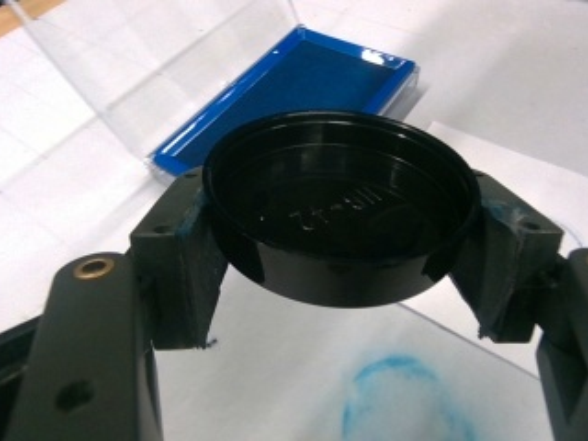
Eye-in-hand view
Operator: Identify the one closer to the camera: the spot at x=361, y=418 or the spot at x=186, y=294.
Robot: the spot at x=186, y=294
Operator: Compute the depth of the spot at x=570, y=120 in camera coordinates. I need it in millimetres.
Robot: 211 millimeters
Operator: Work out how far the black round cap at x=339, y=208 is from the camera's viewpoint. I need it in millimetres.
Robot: 101 millimeters
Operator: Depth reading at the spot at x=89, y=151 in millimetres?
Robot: 240 millimeters
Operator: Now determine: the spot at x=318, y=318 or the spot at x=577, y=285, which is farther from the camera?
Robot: the spot at x=318, y=318
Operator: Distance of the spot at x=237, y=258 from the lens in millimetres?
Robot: 83 millimeters
